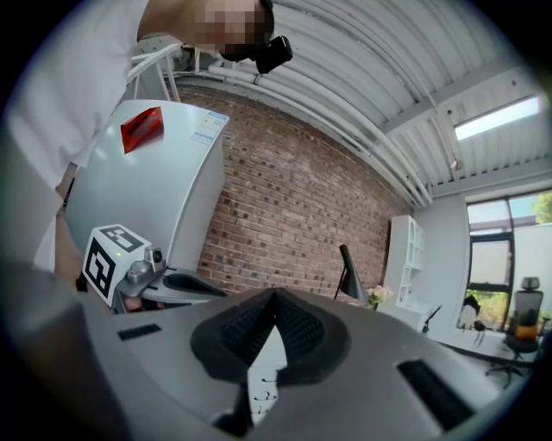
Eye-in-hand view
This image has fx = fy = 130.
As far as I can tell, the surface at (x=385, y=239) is 153 cm from the camera.
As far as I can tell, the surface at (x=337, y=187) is 129 cm from the camera.
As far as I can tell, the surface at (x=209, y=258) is 84 cm from the camera.
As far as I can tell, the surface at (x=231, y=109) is 100 cm from the camera.
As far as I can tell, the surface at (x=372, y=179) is 156 cm from the camera.
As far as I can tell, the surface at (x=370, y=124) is 100 cm from the camera.
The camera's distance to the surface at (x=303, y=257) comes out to 107 cm.
